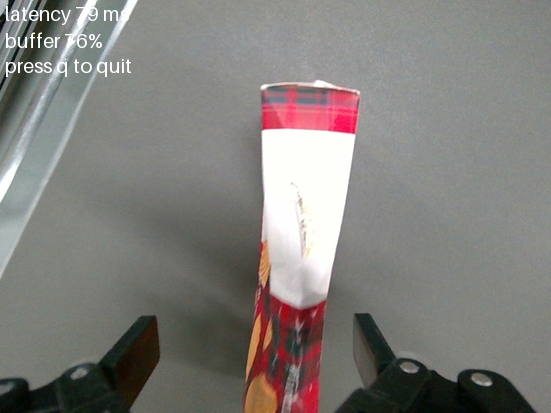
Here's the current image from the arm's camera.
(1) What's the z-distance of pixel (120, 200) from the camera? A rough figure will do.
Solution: 0.25 m
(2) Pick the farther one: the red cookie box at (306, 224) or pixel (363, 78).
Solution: pixel (363, 78)
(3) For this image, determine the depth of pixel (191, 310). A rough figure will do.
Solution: 0.26 m
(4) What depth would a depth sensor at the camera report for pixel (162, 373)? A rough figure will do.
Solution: 0.27 m
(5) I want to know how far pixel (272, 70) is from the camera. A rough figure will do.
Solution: 0.23 m
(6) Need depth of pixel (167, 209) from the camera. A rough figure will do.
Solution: 0.25 m
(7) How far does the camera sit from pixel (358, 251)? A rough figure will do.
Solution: 0.25 m
